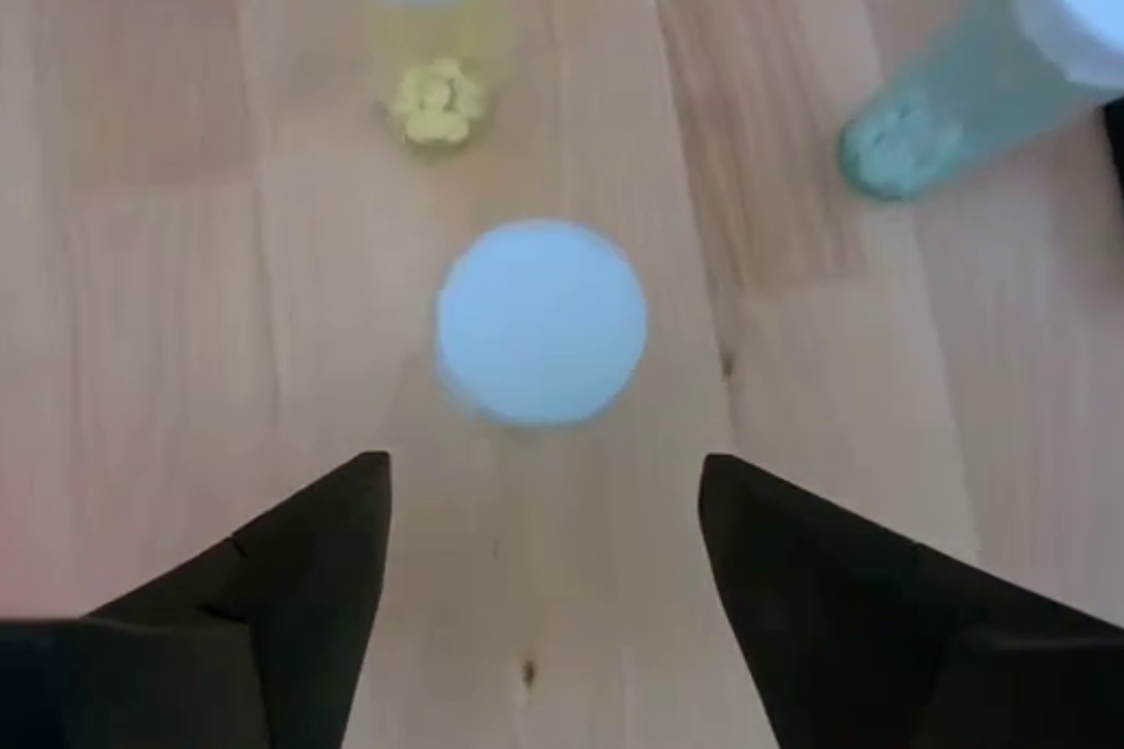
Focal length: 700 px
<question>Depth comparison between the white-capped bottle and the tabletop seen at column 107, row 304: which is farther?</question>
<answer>tabletop</answer>
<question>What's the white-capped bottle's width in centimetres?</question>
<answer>2.6</answer>
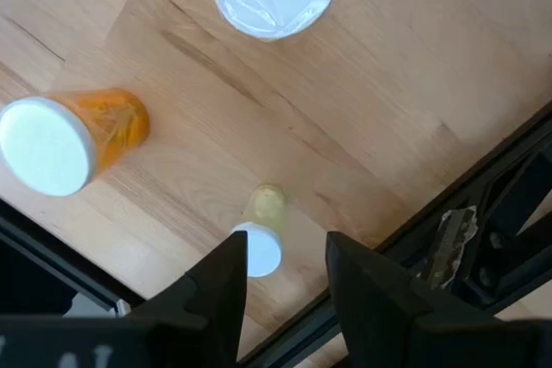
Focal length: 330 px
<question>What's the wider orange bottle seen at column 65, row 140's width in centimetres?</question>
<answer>4.3</answer>
